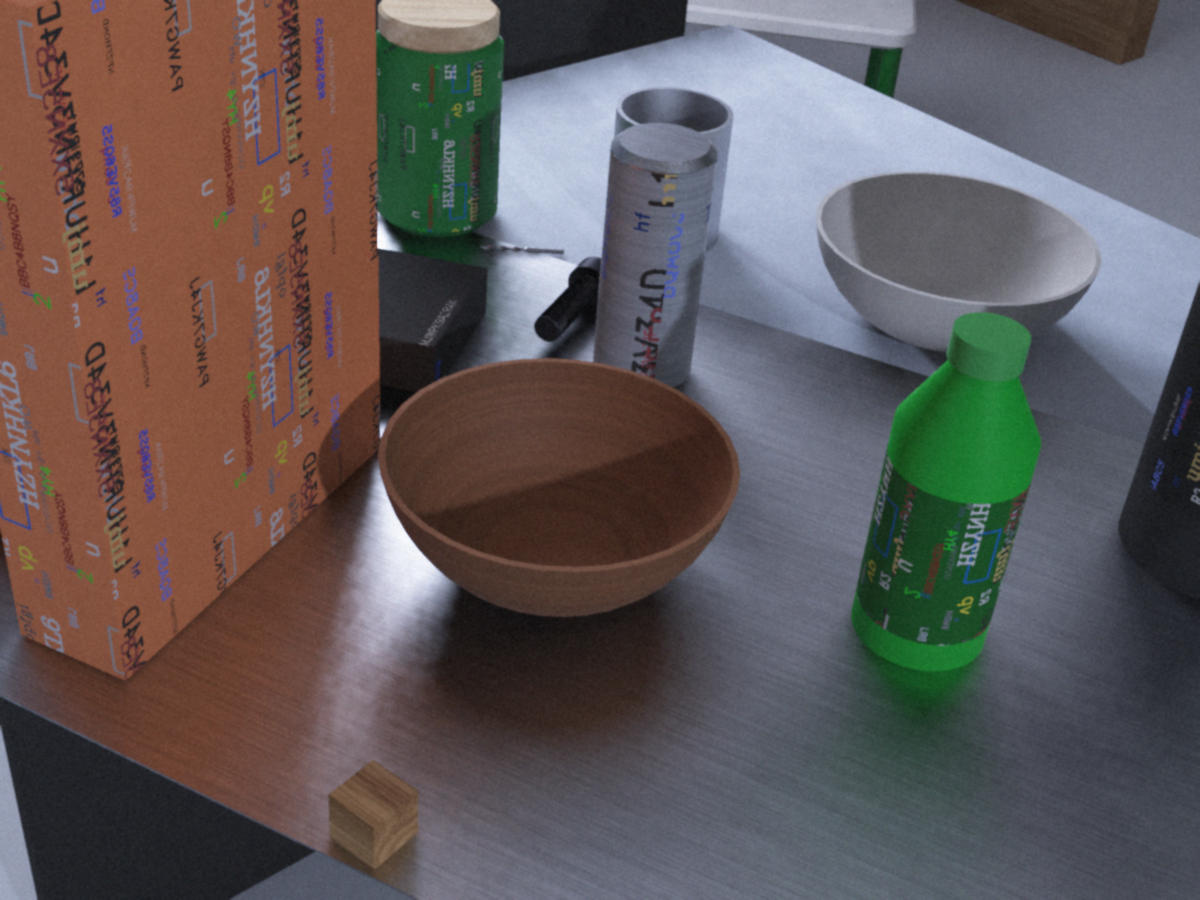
Which is farther away in this picture, the block at 373,814 or the bowl at 951,253? -> bowl
Verify: the spot at 937,510 has smaller depth from the camera than the bolt at 571,300. Yes or no? -> Yes.
In the actual world, the bolt at 571,300 is how far from the bowl at 951,253 in cm? Just the number. -> 24.9
Depth to the spot at 354,218, please. I need it in cm. Just the number. -> 67.9
Where along the depth axis is the spot at 599,127, counting from the camera in cm? Just the number. -> 110.6
